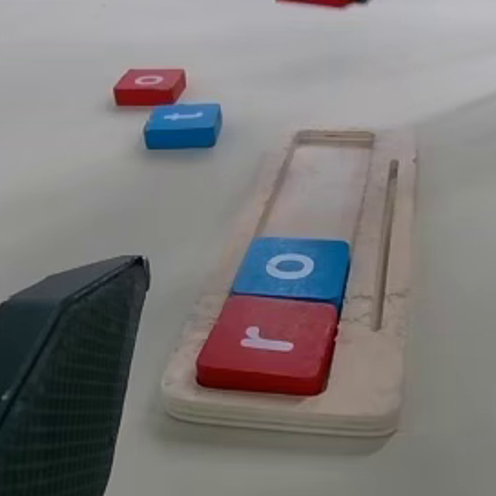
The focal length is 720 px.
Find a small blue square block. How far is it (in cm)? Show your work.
Position in the image: (279, 265)
Endpoints: (243, 262), (347, 274)
Span in pixels = sqrt((347 - 243)**2 + (274 - 262)**2) = 105 px
Real span ~ 3.0 cm
Depth = focal length * real span / span in pixels = 720 * 3.0 / 105 = 20.6 cm
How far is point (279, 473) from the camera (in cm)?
15.8
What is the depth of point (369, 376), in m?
0.172
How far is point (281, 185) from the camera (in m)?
0.268
